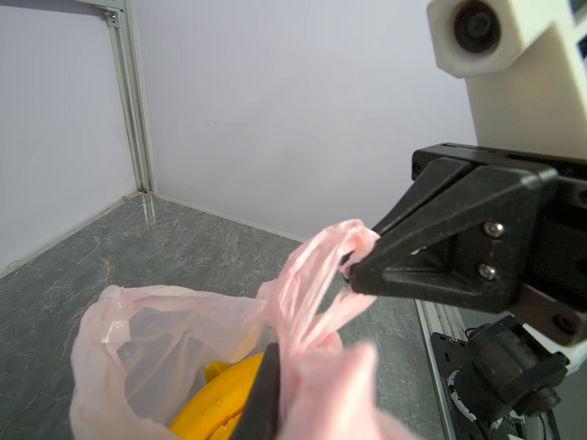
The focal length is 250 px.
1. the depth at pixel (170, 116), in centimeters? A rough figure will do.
59 cm
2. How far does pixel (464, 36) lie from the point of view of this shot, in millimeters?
83 mm
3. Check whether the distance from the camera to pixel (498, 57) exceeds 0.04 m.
Yes
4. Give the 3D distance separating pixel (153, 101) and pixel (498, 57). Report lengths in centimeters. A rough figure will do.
68 cm
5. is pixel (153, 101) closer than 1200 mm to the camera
Yes
